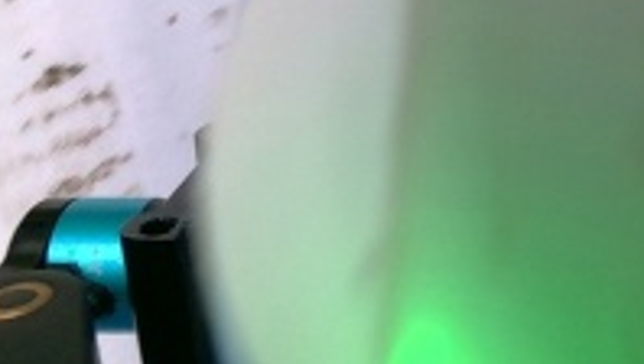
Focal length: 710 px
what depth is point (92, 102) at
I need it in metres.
0.234

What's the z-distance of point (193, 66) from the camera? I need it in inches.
9.0

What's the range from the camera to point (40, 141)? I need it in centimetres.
23.6

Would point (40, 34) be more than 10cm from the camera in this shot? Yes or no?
Yes.

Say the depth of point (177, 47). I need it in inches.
9.0

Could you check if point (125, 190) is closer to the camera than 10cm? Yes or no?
No.

